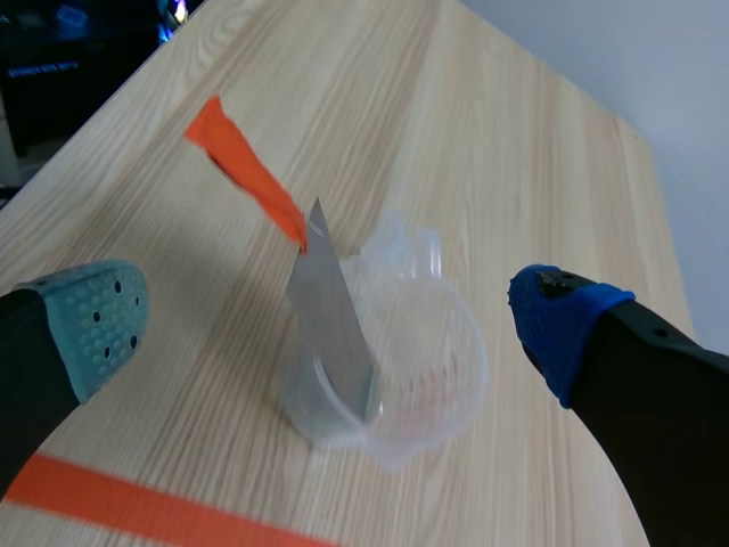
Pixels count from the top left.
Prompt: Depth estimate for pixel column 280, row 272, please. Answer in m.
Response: Approximately 0.294 m.

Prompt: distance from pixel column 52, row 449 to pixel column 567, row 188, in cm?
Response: Straight line: 52.2 cm.

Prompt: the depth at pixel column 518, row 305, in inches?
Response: Depth: 4.3 in.

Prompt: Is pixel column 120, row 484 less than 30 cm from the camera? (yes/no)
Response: Yes.

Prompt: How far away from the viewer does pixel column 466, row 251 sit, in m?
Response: Around 0.388 m.

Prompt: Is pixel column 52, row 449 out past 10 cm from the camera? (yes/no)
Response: Yes.

